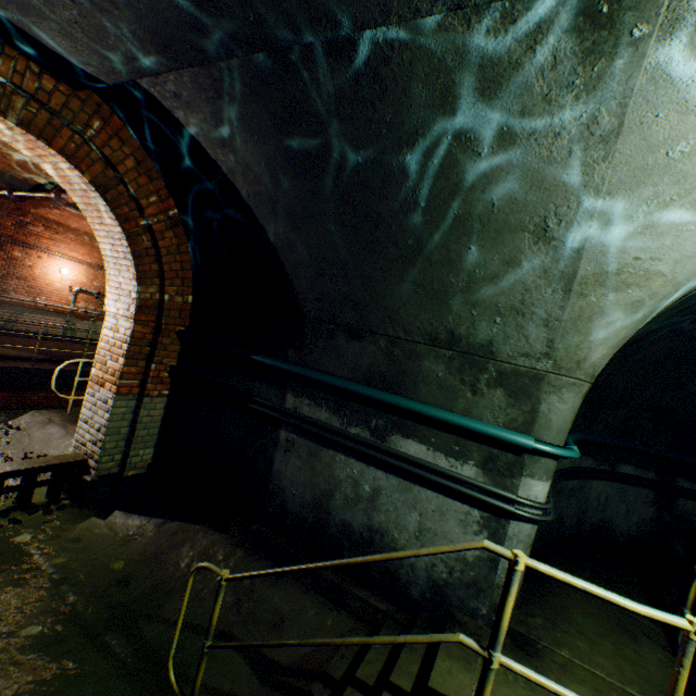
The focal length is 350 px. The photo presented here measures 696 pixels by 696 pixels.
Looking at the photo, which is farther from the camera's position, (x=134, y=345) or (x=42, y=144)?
(x=134, y=345)

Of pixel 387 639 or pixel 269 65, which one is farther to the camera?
pixel 269 65

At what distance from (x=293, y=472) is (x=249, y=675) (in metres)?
1.71

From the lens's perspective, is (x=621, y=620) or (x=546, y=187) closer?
(x=546, y=187)

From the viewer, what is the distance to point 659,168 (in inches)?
79.4

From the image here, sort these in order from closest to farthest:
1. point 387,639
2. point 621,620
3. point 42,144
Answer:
point 387,639 < point 42,144 < point 621,620

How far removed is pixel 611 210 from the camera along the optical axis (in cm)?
226

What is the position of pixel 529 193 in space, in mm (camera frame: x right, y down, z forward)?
(1261, -1079, 2424)

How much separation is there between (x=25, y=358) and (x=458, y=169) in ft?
43.3

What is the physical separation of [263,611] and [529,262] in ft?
13.1

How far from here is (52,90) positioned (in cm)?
319

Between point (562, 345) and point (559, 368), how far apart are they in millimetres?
191

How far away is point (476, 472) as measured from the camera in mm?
3135

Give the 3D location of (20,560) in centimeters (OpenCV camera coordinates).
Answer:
(-343, 223, 364)

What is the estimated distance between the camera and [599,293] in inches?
101

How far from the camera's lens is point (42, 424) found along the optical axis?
597cm

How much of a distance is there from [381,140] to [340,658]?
13.7ft

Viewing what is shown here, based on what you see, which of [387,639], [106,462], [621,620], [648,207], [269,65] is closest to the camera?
[387,639]

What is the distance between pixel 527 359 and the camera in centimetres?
295

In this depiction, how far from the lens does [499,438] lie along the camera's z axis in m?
2.97

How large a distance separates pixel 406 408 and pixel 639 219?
7.29ft

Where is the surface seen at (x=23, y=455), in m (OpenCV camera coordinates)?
(-4.92, 1.62, 5.27)

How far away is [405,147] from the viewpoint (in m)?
2.59
